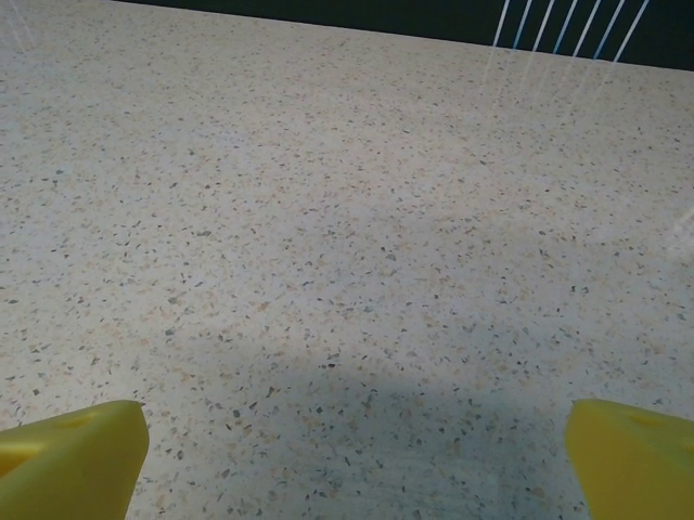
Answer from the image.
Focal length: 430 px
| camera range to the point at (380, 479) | 16 cm |
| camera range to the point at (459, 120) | 31 cm |
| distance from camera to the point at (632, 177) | 28 cm |
